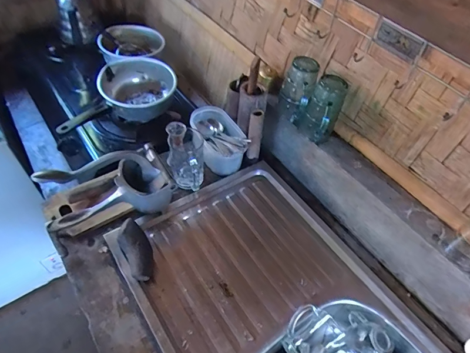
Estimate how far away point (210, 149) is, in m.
0.77
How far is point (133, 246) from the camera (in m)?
0.59
